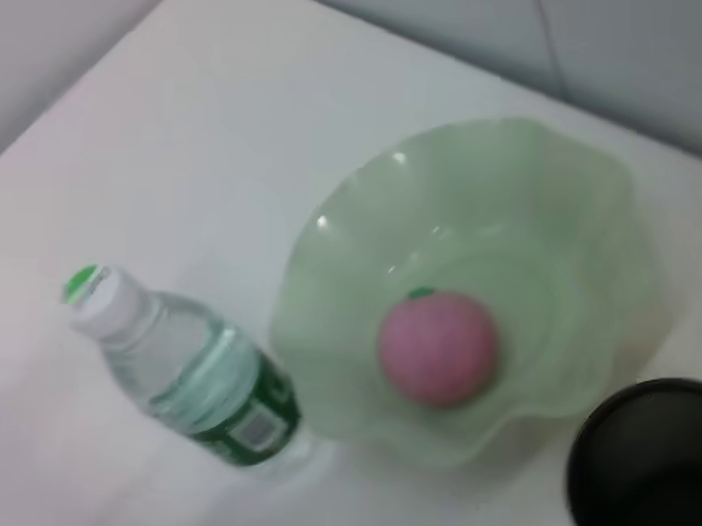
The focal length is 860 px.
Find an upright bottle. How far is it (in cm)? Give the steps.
Location: (186, 368)
Opposite edges: (144, 413), (213, 312)
Size in the image = √((213 − 144)² + (413 − 312)²) = 122 px
Actual size ≈ 5.9 cm
Distance = focal length × actual size ÷ size in the image = 860 × 5.9 ÷ 122 = 41.6 cm
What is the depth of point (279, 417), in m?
0.464
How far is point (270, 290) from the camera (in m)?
0.576
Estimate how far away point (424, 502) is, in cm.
46.6
